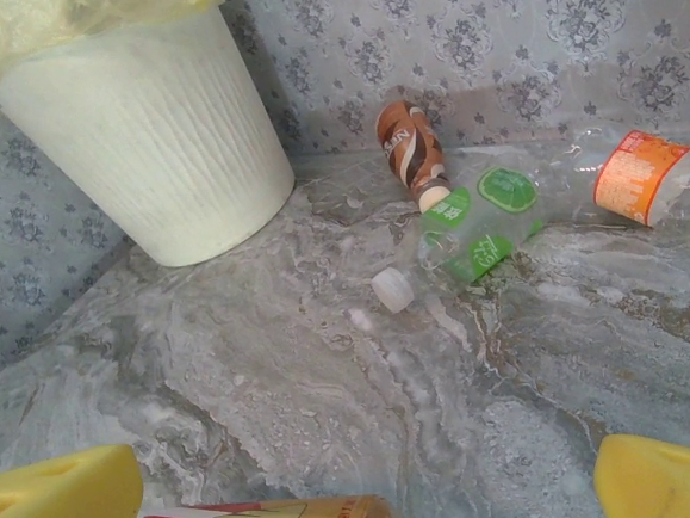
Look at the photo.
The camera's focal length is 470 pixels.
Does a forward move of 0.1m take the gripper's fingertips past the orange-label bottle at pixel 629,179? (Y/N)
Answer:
N
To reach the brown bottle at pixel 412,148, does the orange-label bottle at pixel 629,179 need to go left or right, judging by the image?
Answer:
left
